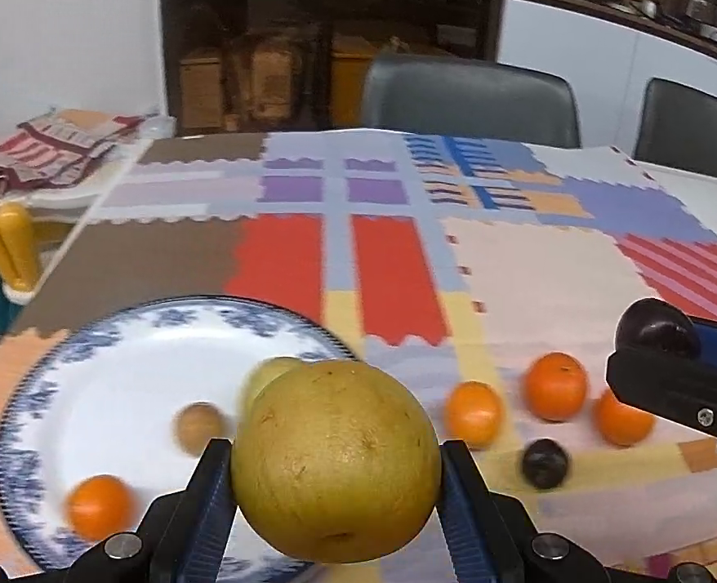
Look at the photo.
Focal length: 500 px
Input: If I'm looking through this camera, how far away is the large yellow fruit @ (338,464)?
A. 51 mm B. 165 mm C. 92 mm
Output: C.
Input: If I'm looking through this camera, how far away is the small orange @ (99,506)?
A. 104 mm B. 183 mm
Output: B.
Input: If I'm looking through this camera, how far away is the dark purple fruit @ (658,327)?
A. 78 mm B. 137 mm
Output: B.
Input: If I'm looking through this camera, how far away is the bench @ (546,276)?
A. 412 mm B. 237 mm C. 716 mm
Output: A.
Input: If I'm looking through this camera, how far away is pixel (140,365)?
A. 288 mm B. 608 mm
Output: A.
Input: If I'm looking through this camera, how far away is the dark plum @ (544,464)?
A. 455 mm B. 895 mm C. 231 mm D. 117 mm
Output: C.
